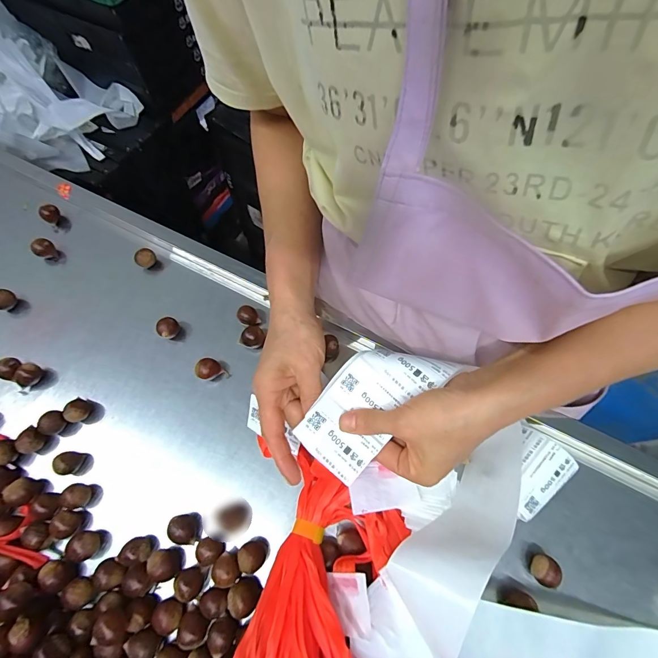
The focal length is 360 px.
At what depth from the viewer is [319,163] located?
278 millimetres

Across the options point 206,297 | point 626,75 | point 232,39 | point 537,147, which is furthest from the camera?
point 206,297

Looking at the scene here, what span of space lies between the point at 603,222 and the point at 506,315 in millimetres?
65

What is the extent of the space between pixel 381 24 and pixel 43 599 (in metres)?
0.45

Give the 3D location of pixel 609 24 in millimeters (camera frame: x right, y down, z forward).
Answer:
(93, -101, 120)

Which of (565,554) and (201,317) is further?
(201,317)

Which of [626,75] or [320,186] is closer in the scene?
[626,75]

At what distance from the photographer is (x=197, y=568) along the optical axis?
307mm

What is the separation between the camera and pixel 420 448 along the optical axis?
0.25m

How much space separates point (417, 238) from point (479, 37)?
0.09 m

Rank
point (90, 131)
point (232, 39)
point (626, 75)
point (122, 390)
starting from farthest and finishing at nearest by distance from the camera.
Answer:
point (90, 131), point (122, 390), point (232, 39), point (626, 75)

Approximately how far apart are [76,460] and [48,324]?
0.548 feet

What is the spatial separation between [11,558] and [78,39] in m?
1.06

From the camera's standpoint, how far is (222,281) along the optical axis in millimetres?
443

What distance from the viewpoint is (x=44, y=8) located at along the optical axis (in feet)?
2.73

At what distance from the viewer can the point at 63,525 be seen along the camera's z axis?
311 millimetres

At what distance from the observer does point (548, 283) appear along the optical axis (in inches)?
6.17

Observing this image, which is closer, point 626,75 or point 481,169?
point 626,75

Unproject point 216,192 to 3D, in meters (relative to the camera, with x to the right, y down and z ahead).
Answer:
(-0.383, -0.461, 1.232)

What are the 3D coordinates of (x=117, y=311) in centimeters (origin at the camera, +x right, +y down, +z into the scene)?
(-24.6, -2.0, 42.3)

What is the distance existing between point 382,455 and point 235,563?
0.509 ft

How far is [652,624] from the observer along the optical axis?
11.82 inches

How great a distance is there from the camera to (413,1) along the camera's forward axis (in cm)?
13.7
